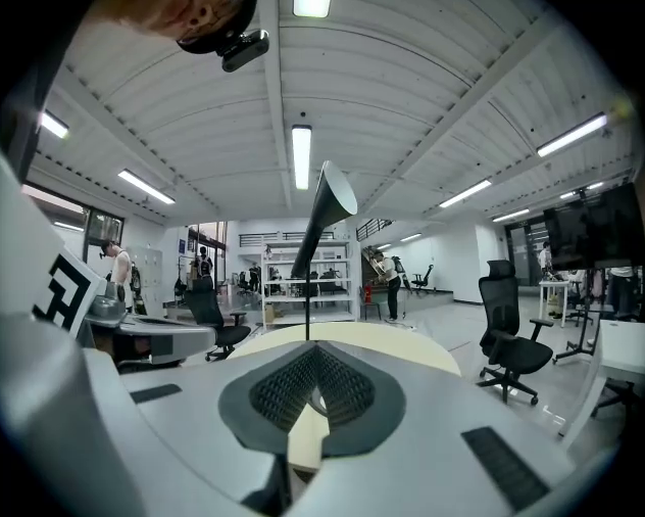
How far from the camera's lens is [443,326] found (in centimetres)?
254.0

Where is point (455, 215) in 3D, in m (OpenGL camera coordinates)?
(4.341, 1.436, -4.074)

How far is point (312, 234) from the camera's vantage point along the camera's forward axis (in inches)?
16.04

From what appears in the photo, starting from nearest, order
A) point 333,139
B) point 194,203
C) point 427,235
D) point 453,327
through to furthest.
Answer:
point 333,139 → point 453,327 → point 194,203 → point 427,235

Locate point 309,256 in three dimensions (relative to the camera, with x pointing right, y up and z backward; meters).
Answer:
(-0.036, 0.004, -0.430)

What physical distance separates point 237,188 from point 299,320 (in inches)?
122.60

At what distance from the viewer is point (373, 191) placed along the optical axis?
3330 mm

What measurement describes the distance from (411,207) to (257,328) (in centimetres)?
522.9

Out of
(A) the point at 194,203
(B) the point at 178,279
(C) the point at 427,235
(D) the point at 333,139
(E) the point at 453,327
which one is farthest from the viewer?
(C) the point at 427,235

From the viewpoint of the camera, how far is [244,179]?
2556 mm

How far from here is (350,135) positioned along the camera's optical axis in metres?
1.78

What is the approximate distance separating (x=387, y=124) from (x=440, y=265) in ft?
16.73

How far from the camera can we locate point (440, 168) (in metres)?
2.27

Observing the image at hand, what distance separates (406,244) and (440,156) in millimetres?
4585

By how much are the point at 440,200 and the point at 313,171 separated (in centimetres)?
351.6

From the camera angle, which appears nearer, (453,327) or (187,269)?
(453,327)

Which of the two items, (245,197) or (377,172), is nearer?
(377,172)

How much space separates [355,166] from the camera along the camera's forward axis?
246.1 centimetres

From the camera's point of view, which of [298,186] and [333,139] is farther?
[298,186]

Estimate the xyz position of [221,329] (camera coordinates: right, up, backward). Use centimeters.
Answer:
(-129.7, -91.3, -167.1)

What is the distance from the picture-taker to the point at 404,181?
2.82 m

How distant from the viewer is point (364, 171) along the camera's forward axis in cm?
259.4

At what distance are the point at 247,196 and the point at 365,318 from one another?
402.7 cm
